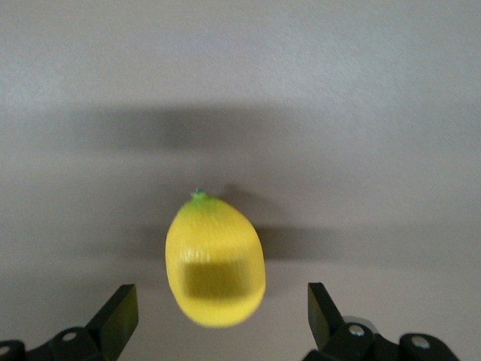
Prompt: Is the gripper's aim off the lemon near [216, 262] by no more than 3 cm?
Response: Yes.

